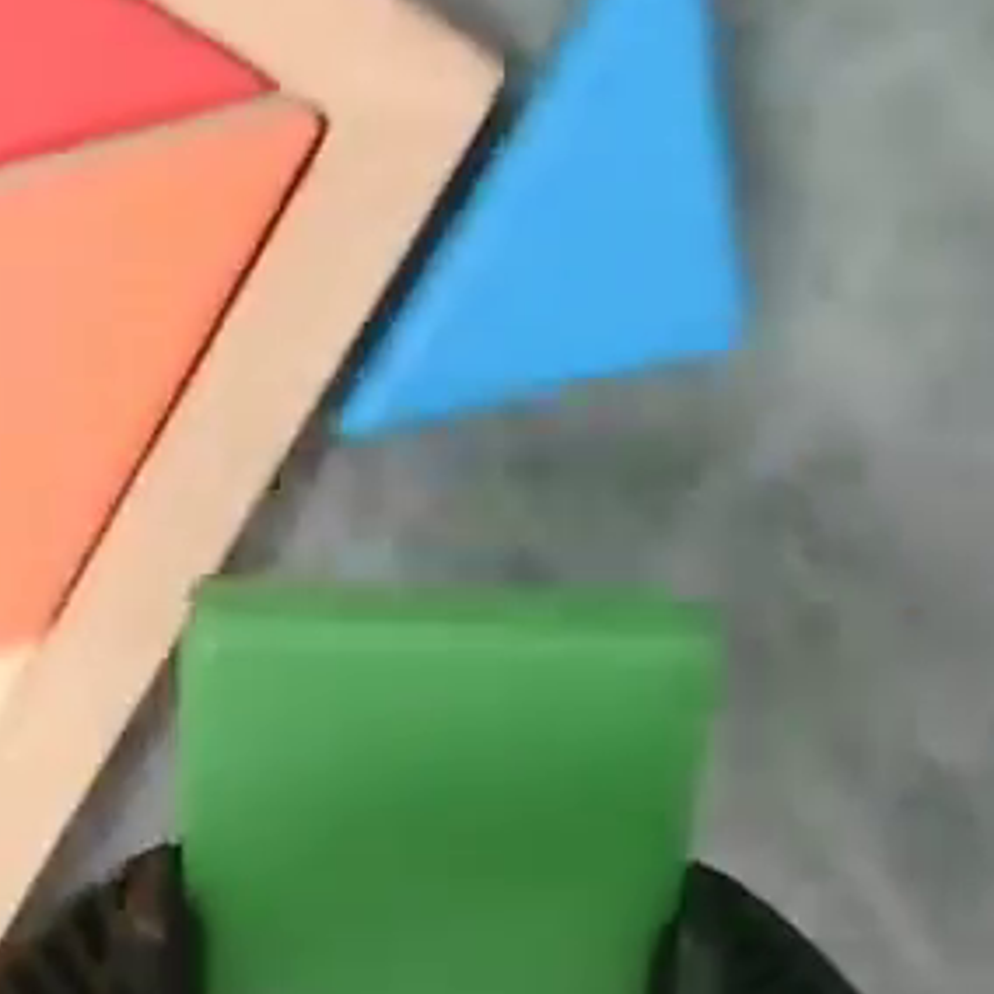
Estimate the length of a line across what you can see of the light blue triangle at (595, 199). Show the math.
Physical span ≈ 2.4 cm
Edge pixels: (502, 144), (750, 290)
Apparent span = √((750 - 502)² + (290 - 144)²) = 288 px
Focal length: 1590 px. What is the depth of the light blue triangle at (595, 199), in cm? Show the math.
Depth = focal length · physical span / apparent span = 1590 · 2.4 / 288 = 13.2 cm
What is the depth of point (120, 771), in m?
0.155
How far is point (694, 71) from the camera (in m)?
0.125
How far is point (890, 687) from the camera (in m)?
0.155
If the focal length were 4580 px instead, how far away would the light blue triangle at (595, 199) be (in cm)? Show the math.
Depth = focal length · physical span / apparent span = 4580 · 2.4 / 288 = 38.2 cm
